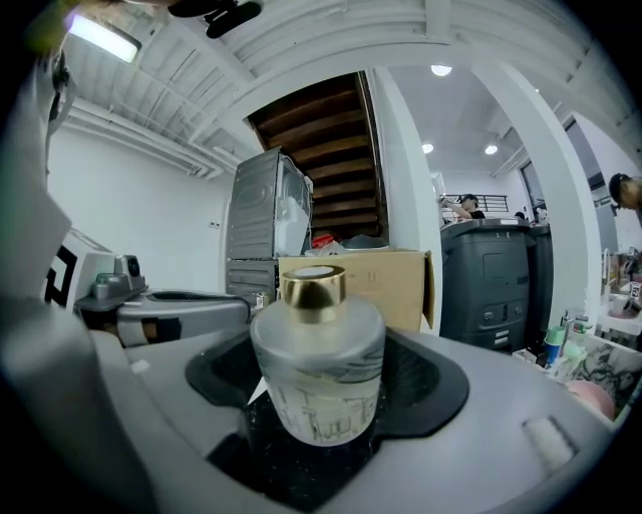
As far as I can tell, point 255,260 is 955 mm from the camera.
Comparing point 260,195 with point 353,203, the nearer to the camera is point 260,195.
Point 207,302 lies at roughly 100 mm from the camera.
The estimated depth of point 328,286 from the camera is 62 mm.
The vector from point 376,117 to point 426,245 has a length of 1764 mm.
Measured point to point, point 353,203 and point 207,302 are 2167 mm apart.
Point 426,245 sits 571 mm from the camera.
